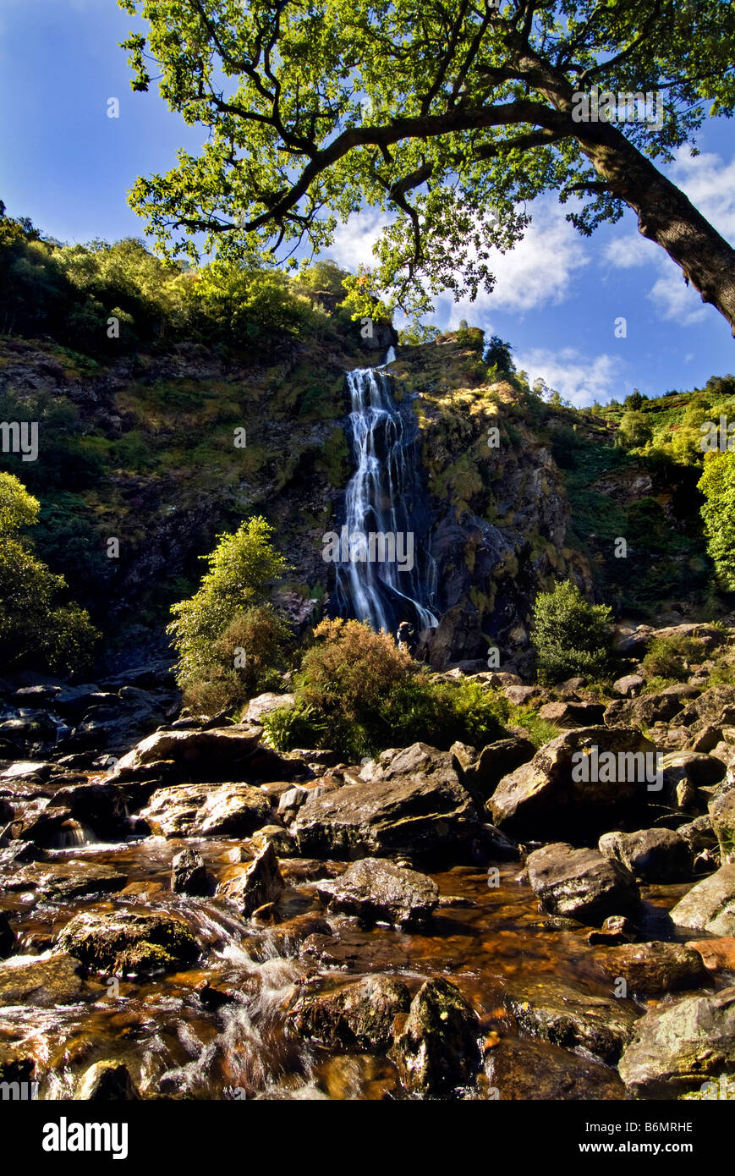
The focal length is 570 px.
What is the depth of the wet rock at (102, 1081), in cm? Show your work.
Endpoints: (73, 1095), (139, 1095)
True size ~ 36.4 cm
Size in pixels = 139 - 73 = 66 px
Distance = focal length * true size / size in pixels = 570 * 36.4 / 66 = 314.4 cm
